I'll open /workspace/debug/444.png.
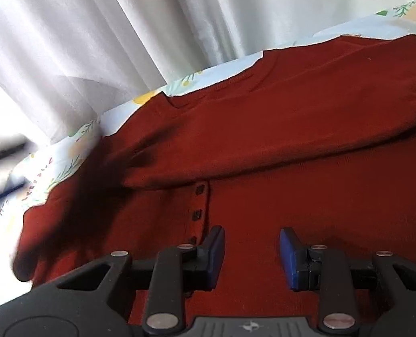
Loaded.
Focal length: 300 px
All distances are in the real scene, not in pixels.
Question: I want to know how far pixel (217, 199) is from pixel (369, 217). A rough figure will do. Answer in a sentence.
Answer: Measured point to point, pixel (217, 199) and pixel (369, 217) are 0.12 meters apart.

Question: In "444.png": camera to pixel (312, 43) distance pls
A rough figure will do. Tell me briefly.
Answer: The range from the camera to pixel (312, 43) is 0.36 meters.

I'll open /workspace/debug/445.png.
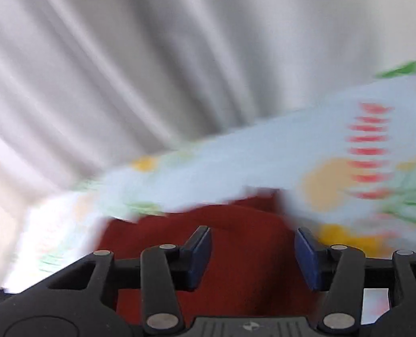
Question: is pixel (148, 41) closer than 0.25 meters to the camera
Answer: no

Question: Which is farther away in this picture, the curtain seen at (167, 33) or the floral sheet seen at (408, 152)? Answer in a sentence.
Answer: In this photo, of the curtain seen at (167, 33) and the floral sheet seen at (408, 152), the more distant one is the curtain.

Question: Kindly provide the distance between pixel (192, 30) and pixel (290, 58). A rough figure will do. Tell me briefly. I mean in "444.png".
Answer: The distance of pixel (192, 30) from pixel (290, 58) is about 0.21 meters.

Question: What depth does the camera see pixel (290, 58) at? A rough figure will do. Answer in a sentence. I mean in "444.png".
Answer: As far as I can tell, pixel (290, 58) is 0.34 meters from the camera.

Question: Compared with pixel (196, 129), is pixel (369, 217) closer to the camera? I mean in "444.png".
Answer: yes

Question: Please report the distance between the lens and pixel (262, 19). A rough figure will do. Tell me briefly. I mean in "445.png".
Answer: In camera coordinates, pixel (262, 19) has a depth of 0.32 meters.

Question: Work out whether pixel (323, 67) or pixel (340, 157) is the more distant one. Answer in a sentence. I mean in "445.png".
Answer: Of pixel (323, 67) and pixel (340, 157), the one with the larger depth is pixel (323, 67).

